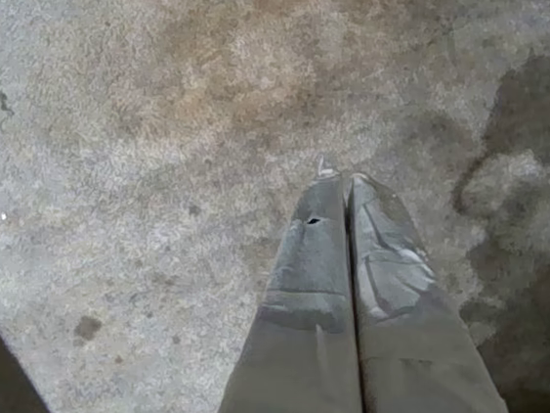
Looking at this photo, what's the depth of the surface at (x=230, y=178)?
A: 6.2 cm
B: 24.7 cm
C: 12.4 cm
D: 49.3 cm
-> D: 49.3 cm
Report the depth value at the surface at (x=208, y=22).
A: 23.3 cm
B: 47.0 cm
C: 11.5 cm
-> B: 47.0 cm
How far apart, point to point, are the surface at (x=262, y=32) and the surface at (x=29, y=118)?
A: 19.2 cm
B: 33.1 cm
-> A: 19.2 cm
